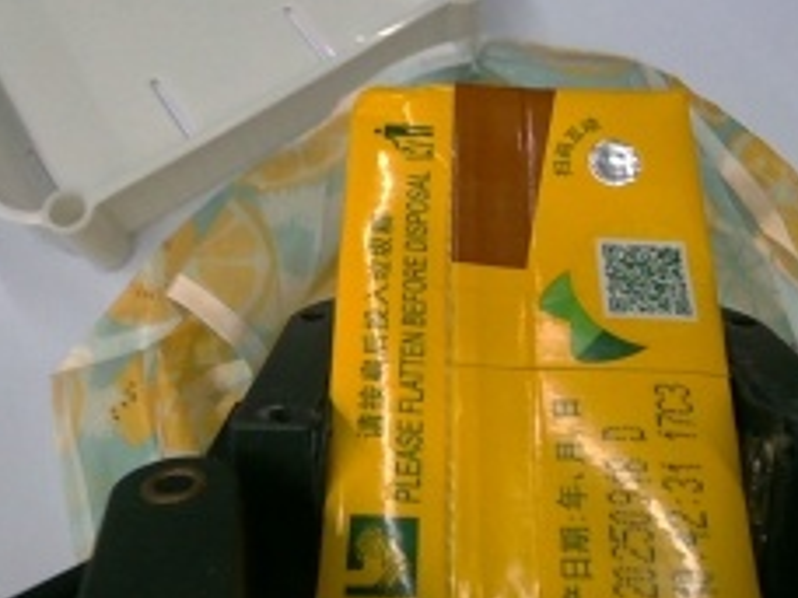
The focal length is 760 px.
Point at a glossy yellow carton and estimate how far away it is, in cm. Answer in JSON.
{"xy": [533, 543], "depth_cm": 7.2}
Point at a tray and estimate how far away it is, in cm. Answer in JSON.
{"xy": [131, 26], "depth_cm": 31.4}
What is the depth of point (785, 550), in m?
0.074
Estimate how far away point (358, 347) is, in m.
0.081
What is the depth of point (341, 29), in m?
0.310
